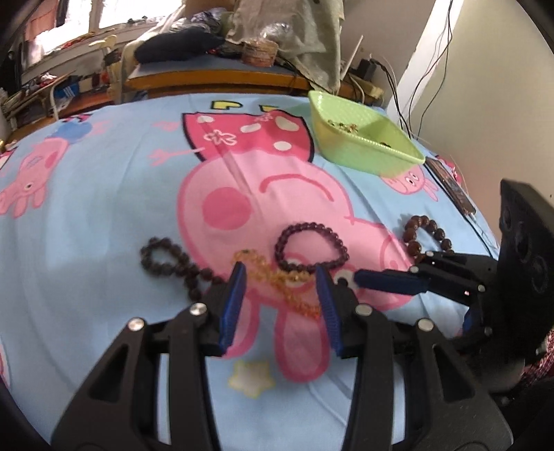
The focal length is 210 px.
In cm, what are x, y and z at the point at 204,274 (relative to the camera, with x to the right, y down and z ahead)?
(-5.0, 3.7, 13.3)

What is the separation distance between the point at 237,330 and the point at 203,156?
176mm

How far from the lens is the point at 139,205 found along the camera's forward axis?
157 mm

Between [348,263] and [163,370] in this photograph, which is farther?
[348,263]

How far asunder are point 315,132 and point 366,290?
0.717 ft

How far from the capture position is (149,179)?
0.177m

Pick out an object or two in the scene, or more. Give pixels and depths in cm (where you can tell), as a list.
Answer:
- amber bracelet (277, 277)
- green tray (364, 138)
- black bracelet (170, 263)
- cartoon-print bed sheet (103, 215): 13.9 cm

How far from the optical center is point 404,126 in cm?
59.4

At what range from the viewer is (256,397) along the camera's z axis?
95 millimetres

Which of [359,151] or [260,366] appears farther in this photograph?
[359,151]

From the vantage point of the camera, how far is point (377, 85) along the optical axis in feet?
1.706

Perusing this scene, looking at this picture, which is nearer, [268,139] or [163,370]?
[163,370]

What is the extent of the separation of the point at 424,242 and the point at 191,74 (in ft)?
1.614

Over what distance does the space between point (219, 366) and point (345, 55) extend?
28.50 inches

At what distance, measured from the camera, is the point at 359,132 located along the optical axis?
36.1cm

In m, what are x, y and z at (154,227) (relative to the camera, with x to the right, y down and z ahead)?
(-0.100, 0.007, 0.149)

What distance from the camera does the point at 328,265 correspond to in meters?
0.165

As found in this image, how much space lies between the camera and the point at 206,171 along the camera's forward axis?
201mm
